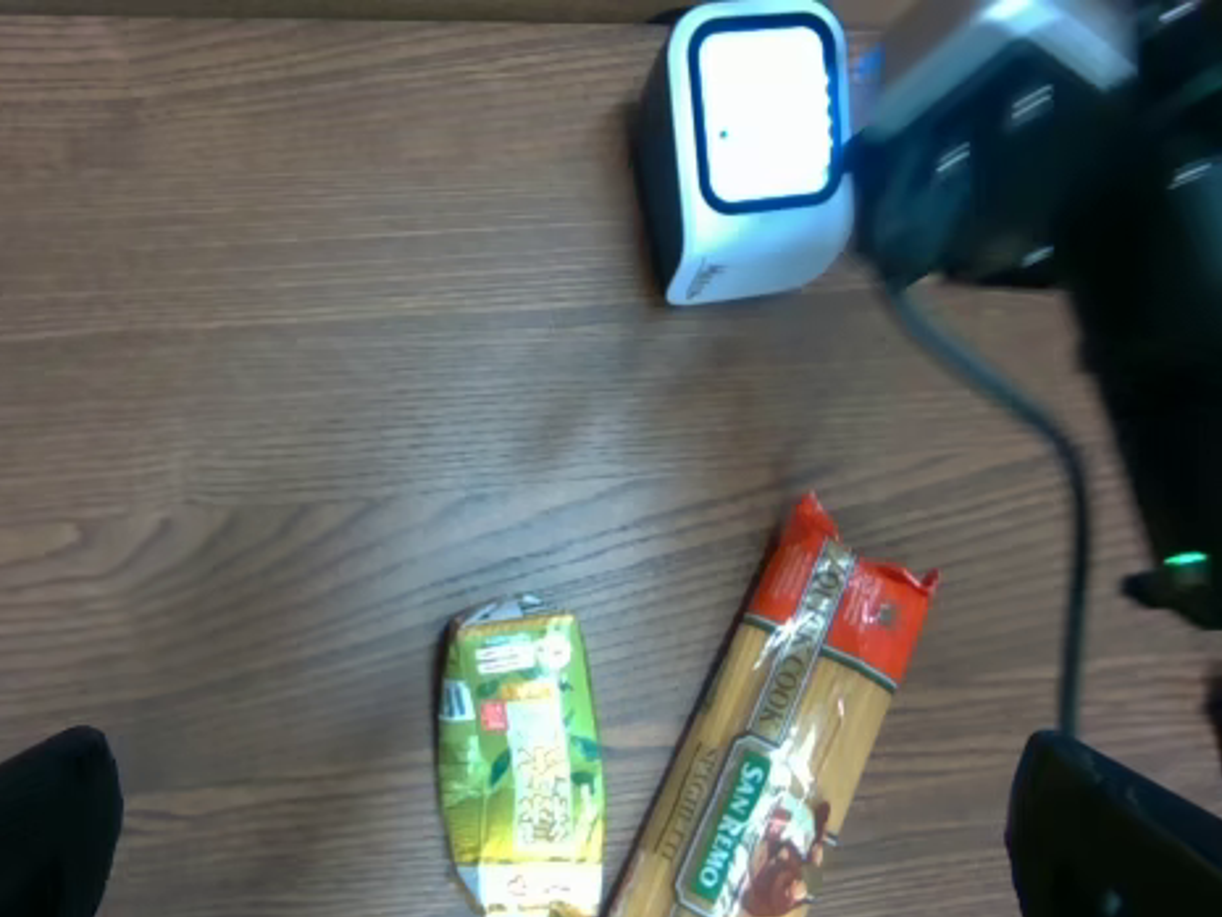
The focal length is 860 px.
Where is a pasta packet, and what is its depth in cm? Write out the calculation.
Position in the image: (524, 797)
Endpoints: (440, 763), (600, 763)
Size in pixels = 600 - 440 = 160 px
Physical size: about 7.2 cm
Depth = focal length * physical size / size in pixels = 860 * 7.2 / 160 = 38.7 cm
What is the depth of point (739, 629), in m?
0.42
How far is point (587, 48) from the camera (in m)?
0.46
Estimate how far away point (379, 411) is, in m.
0.42
